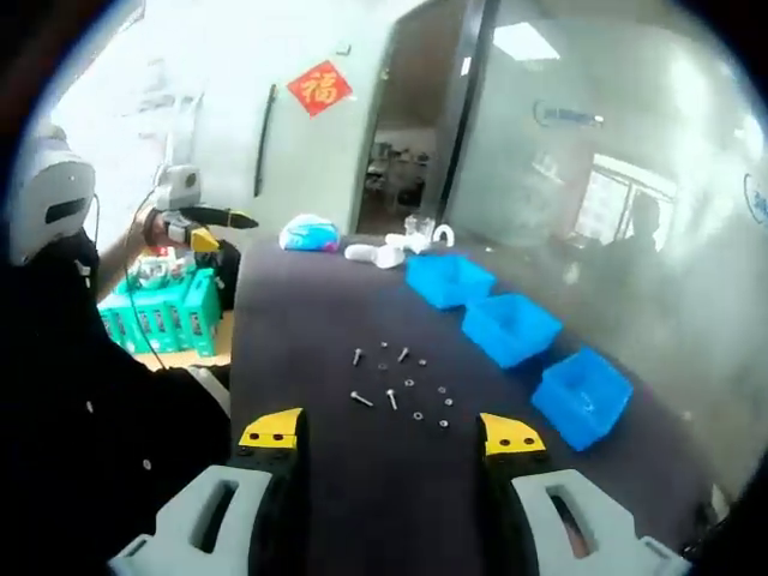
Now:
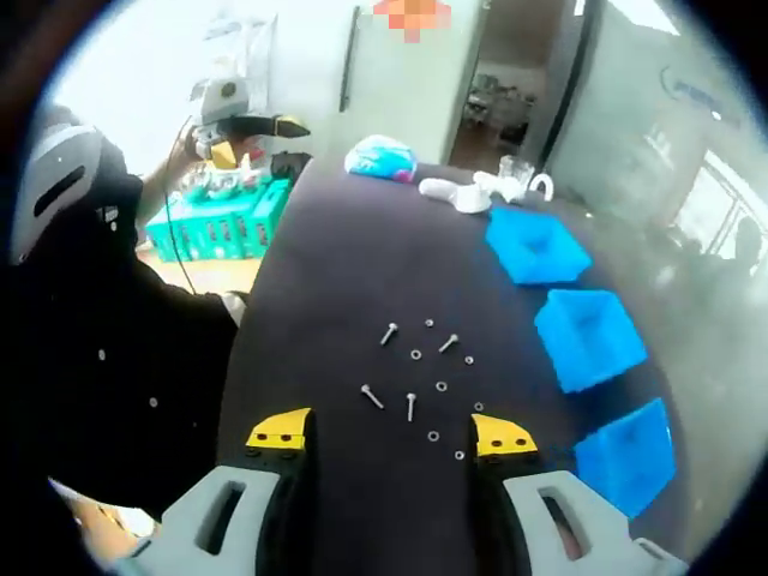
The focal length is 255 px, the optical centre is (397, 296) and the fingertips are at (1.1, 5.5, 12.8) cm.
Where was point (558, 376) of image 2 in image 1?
[494, 359]
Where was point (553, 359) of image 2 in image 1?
[485, 348]
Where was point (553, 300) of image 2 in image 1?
[471, 308]
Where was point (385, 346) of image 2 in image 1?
[357, 365]
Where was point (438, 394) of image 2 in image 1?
[409, 388]
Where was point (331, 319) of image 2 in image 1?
[308, 355]
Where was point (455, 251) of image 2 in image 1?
[386, 295]
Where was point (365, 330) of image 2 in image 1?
[337, 358]
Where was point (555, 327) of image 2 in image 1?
[479, 325]
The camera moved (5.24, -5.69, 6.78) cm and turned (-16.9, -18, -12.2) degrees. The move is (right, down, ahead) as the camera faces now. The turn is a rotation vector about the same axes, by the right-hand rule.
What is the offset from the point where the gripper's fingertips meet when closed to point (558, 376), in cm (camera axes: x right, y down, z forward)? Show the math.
Same point in image 1: (494, 359)
Lens distortion: too large to triangulate
Estimated depth ≈ 24.1 cm
Right of the camera ≈ 18.5 cm
Down from the camera ≈ 9.1 cm
From the fingertips = (right, down, depth) - fingertips = (18.5, 9.1, 24.1) - (1.1, 5.5, 12.8) = (17.4, 3.6, 11.3) cm
Would the fingertips close on that exact spot? no
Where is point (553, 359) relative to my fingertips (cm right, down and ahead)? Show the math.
Same point in image 1: (485, 348)
Lens distortion: too large to triangulate
Estimated depth ≈ 25.2 cm
Right of the camera ≈ 18.3 cm
Down from the camera ≈ 7.3 cm
From the fingertips = (right, down, depth) - fingertips = (18.3, 7.3, 25.2) - (1.1, 5.5, 12.8) = (17.2, 1.8, 12.4) cm
Would the fingertips close on that exact spot? no
